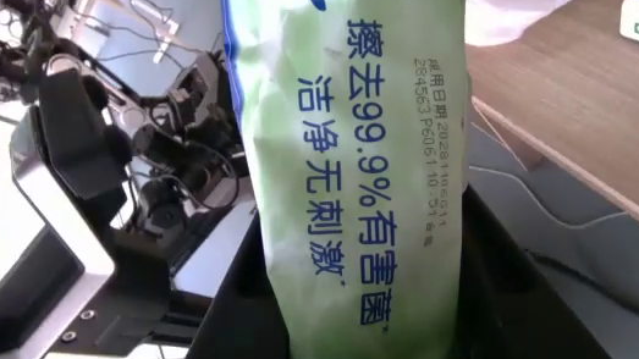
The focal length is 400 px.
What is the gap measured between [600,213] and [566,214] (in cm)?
8.1

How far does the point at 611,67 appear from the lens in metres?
0.435

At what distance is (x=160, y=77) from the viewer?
2.681 m

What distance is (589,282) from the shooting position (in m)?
1.005

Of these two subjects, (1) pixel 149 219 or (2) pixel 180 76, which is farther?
(2) pixel 180 76

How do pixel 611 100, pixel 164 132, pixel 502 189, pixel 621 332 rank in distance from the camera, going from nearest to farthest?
pixel 611 100 → pixel 164 132 → pixel 621 332 → pixel 502 189

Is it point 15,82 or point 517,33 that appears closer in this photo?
point 517,33

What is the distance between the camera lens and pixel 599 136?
42.5cm

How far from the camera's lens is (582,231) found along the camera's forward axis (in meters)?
1.053

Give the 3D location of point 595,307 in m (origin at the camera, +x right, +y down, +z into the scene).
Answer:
(0.704, 0.326, 0.982)

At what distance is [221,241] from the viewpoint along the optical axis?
6.389 feet

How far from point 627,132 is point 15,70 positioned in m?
1.745

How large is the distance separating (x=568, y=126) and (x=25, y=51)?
1805 millimetres

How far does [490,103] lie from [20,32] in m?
1.781

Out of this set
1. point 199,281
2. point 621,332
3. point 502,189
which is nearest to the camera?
point 621,332

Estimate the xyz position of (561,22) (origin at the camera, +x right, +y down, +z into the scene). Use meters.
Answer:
(0.296, -0.192, 0.485)

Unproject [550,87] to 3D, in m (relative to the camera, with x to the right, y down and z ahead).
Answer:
(0.276, -0.110, 0.472)

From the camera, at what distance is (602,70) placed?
1.447ft

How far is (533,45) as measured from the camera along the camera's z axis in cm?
49.9

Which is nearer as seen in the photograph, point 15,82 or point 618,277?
point 618,277

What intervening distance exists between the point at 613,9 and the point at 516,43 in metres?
0.105

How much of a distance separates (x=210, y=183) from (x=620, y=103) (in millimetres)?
554

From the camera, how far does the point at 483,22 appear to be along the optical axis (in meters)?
0.486
